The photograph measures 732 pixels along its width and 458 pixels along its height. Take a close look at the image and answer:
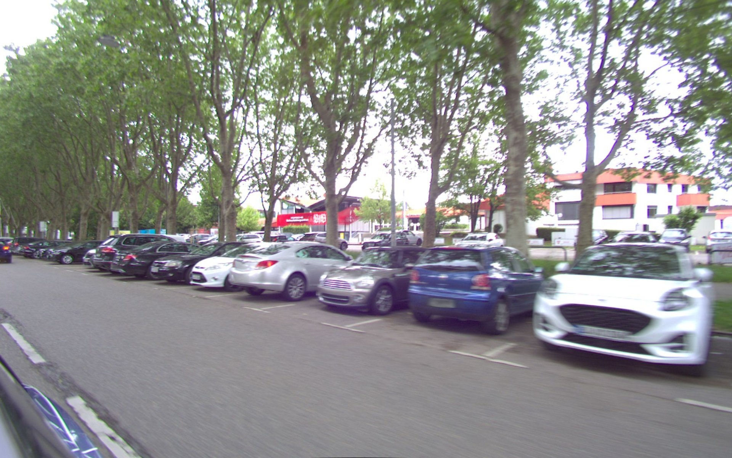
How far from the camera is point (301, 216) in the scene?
61232mm

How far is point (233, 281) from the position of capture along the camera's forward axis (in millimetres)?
9220

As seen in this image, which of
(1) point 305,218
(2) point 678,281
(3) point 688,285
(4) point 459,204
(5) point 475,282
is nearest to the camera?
(3) point 688,285

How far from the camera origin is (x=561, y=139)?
60.2 ft

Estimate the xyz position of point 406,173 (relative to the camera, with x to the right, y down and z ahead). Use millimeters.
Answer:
(3775, -4290, 30960)

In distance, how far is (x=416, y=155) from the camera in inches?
1136

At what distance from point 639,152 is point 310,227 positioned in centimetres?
4631

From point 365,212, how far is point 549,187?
23.1 m

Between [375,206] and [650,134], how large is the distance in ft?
108

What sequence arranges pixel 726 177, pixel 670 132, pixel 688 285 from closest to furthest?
1. pixel 688 285
2. pixel 670 132
3. pixel 726 177

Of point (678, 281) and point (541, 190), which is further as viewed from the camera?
point (541, 190)

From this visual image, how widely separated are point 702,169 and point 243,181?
38.7 meters

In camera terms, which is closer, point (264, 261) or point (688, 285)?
point (688, 285)

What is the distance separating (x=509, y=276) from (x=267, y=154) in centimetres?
3301

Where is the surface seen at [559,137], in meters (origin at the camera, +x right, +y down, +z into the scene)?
(9.27, -4.06, 17.68)

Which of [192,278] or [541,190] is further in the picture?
[541,190]

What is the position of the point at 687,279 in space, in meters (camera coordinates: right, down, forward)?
(3.94, 0.60, 4.58)

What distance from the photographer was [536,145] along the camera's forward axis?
71.0 feet

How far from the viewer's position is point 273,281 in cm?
893

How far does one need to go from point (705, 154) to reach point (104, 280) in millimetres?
39574

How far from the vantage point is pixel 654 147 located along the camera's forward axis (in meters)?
19.0

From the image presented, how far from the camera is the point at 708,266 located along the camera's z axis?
4.77 metres

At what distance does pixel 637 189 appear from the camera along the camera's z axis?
41.8m
